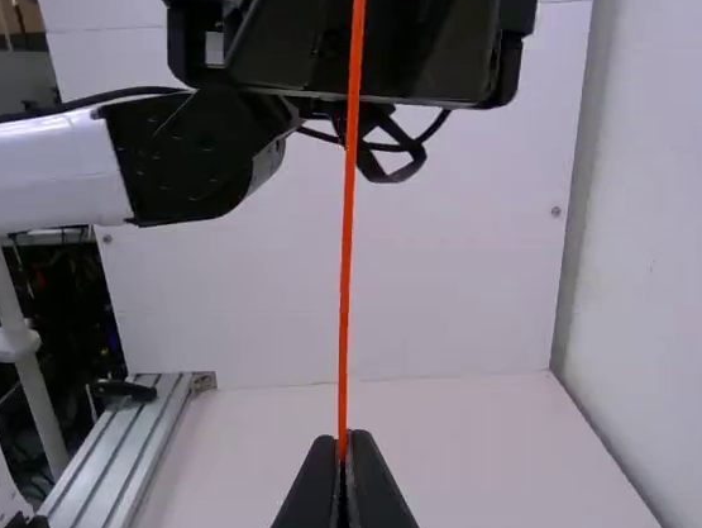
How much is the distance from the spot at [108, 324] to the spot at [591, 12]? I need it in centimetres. 182.0 centimetres.
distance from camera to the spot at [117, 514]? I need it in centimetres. 60.5 centimetres.
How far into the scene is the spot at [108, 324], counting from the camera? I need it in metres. 1.873 metres.
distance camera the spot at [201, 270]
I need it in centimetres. 82.0 centimetres.
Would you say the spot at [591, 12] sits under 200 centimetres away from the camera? Yes.
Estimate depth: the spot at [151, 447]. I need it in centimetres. 71.5 centimetres.
